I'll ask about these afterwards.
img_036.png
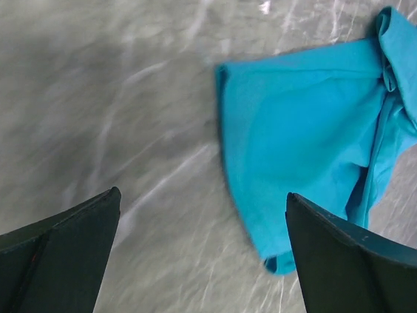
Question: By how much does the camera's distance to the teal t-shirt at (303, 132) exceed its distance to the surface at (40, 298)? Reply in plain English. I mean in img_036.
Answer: Around 192 millimetres deeper.

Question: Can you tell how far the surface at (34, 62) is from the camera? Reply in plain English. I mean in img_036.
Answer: Approximately 144 millimetres.

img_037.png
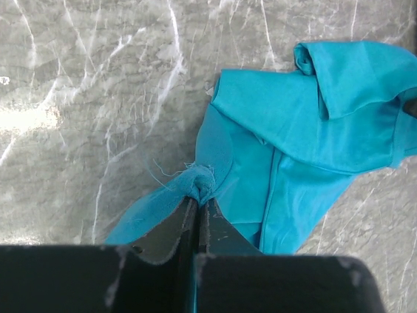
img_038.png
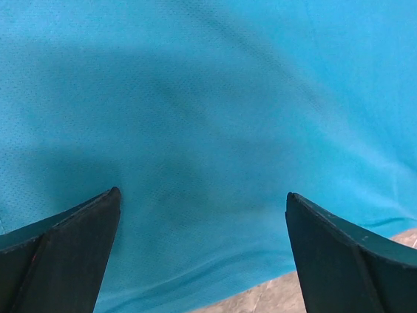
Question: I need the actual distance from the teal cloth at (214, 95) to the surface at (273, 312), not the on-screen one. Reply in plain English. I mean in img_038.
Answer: Somewhere around 179 millimetres.

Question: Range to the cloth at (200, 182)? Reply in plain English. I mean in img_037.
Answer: 149 millimetres or so.

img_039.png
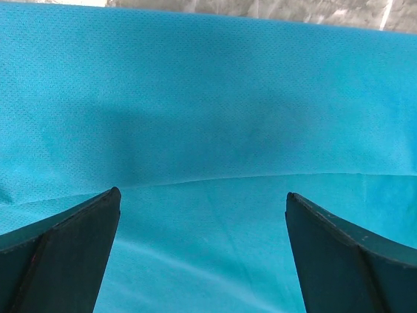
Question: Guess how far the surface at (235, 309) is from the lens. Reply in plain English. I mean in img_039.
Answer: Depth: 256 millimetres.

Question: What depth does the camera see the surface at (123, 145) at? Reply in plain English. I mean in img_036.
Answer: 182 millimetres, roughly.

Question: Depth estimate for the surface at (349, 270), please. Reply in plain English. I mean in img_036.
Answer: The camera is 79 millimetres from the surface at (349, 270).

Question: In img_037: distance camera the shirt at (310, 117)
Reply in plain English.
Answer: Roughly 321 millimetres from the viewpoint.

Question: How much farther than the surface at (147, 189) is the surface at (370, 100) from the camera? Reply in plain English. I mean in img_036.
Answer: Roughly 124 millimetres.

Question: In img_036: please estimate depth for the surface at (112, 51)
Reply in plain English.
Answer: It's roughly 164 millimetres from the lens.

